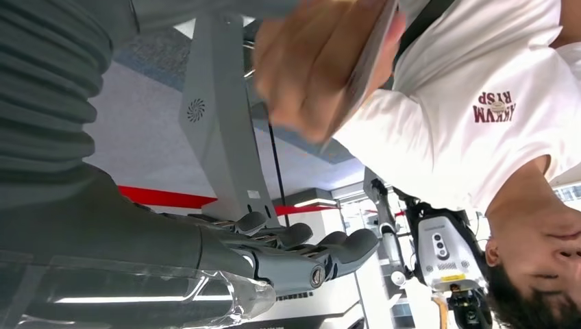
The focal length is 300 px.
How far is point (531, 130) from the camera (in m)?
0.61
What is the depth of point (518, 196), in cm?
58.2
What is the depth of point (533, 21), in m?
0.58
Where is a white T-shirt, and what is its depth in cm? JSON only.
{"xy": [479, 112], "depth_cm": 59.9}
